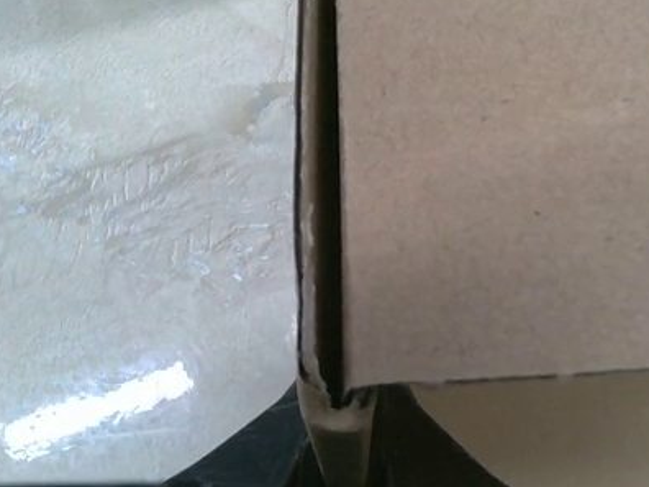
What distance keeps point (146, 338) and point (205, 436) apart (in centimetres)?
4.1

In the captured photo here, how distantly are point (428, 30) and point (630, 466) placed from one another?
18.1 centimetres

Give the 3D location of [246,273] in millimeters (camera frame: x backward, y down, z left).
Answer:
(-242, 11, 28)

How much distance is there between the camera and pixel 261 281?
241 millimetres

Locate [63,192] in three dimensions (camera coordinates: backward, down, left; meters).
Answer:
(-0.248, -0.019, 0.096)

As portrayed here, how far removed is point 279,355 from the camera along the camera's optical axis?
0.23m

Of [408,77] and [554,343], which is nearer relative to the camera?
[554,343]

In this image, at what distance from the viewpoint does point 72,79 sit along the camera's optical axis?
0.26 metres

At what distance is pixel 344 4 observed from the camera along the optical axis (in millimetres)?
107

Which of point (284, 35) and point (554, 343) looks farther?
point (284, 35)

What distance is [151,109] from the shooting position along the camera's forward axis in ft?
0.84

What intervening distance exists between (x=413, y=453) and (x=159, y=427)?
0.535ft

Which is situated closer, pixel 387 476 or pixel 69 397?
pixel 387 476

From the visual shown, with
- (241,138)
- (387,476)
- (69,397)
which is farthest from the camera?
(241,138)

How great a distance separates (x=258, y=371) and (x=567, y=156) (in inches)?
6.51

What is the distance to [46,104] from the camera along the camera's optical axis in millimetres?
257

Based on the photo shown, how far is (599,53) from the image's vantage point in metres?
0.10

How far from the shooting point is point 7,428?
228mm

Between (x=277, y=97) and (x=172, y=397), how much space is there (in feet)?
0.40

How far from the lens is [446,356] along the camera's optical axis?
78mm

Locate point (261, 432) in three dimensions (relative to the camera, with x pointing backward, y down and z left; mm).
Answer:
(-95, 28, 9)

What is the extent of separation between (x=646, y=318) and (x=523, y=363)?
0.059 feet

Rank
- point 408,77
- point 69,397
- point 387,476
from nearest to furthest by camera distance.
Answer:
point 387,476 < point 408,77 < point 69,397
